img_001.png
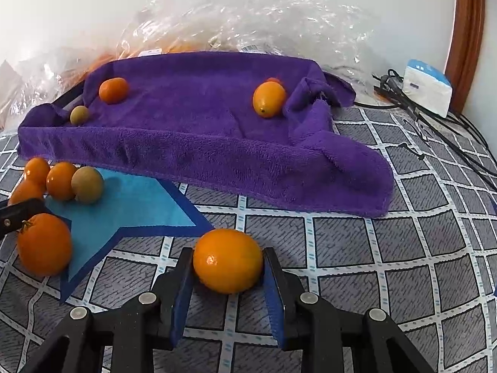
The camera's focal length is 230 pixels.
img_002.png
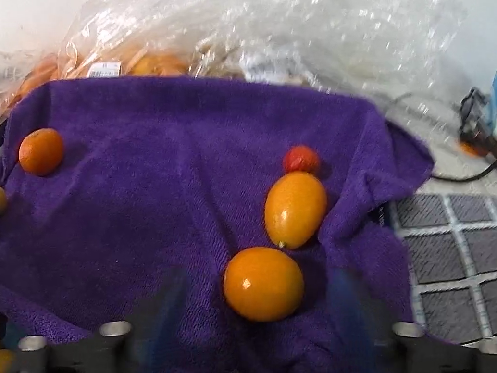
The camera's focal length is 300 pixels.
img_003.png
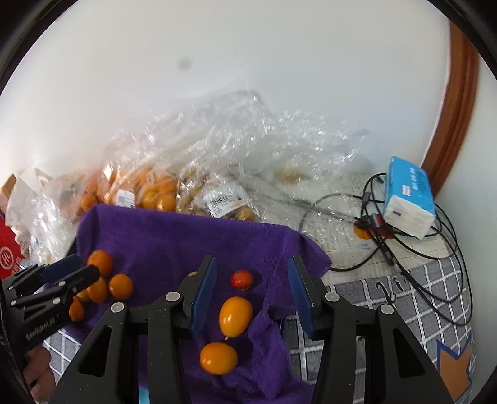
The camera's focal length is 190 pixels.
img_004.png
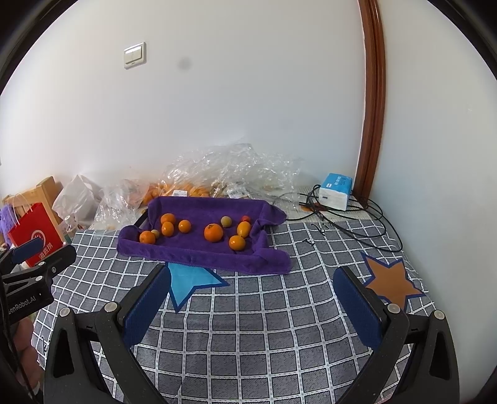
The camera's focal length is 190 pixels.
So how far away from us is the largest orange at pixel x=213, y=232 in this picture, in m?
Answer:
0.406 metres.
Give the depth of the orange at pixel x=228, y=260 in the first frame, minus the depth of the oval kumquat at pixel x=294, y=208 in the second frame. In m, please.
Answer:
-0.044 metres.
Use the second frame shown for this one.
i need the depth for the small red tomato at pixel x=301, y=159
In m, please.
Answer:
0.177 metres.
